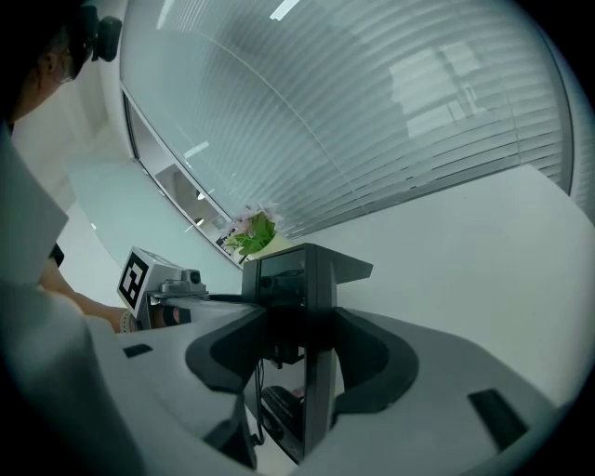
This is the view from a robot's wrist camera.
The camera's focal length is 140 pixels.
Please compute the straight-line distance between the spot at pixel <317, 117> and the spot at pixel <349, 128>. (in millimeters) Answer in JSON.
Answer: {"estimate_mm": 69}
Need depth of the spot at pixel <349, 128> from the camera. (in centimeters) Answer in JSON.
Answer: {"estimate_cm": 23}
